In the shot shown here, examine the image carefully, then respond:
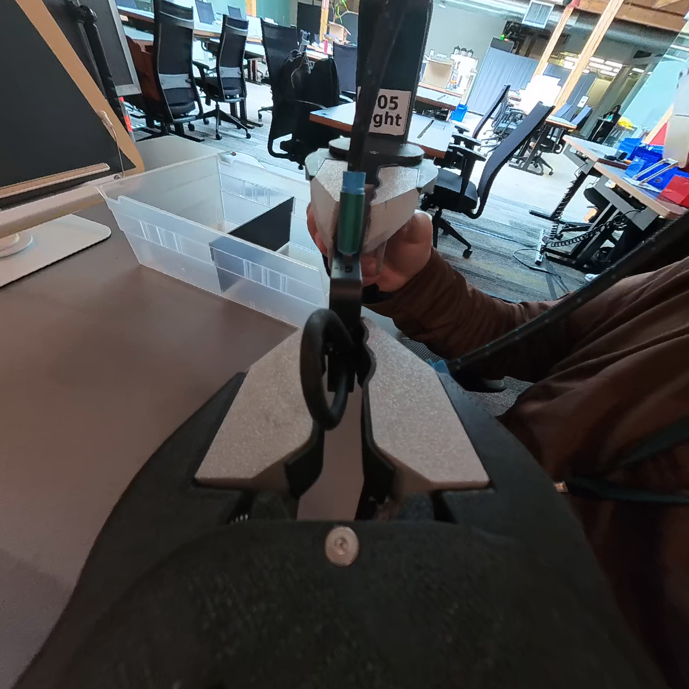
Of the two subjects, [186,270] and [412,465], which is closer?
[412,465]

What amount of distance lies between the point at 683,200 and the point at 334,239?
7.774 ft

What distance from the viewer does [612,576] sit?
0.212m

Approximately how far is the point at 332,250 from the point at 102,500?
247 mm

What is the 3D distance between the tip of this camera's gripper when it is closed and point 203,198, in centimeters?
44.7

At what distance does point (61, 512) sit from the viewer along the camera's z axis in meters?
0.204

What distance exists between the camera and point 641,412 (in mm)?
238

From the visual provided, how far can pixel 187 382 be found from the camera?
0.961 feet

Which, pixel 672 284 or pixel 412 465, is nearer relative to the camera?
pixel 412 465

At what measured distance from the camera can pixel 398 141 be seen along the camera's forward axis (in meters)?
0.234

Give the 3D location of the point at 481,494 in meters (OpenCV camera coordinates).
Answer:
(0.029, 0.032, 0.062)

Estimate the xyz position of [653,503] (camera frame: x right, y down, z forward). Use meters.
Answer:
(0.225, 0.116, 0.211)

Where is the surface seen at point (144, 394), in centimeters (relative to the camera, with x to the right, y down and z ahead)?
(-19.1, 4.7, 27.5)

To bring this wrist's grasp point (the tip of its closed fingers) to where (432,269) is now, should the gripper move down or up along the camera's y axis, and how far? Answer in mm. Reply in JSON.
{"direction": "up", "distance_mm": 68}

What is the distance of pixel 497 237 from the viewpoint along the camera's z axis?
278.8 cm

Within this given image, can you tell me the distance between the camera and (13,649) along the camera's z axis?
160mm

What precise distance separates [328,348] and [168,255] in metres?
0.346

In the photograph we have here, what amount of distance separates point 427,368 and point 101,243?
1.717 feet

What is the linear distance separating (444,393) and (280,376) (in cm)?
5.1

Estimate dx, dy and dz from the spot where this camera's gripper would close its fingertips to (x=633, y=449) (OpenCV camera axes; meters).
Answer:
(0.235, 0.100, 0.082)

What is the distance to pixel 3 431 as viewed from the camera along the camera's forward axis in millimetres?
232

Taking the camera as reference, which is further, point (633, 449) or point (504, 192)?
point (504, 192)

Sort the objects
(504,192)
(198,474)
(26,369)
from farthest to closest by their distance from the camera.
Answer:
(504,192)
(26,369)
(198,474)

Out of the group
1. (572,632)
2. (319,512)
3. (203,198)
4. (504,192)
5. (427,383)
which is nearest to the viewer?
(572,632)

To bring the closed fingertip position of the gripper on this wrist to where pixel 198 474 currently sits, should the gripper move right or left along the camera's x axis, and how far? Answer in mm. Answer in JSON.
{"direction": "left", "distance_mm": 33}

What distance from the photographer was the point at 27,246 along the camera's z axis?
38.0cm

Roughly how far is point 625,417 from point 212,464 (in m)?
0.326
